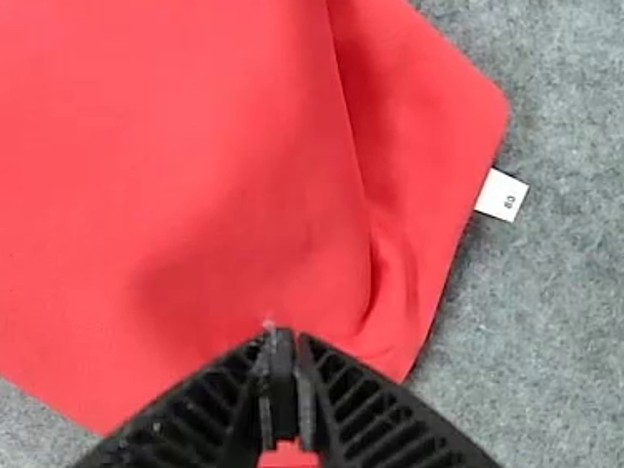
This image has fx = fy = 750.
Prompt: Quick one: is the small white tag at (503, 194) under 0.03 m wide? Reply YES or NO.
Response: YES.

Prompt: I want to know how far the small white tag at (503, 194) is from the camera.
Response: Approx. 25.8 cm.

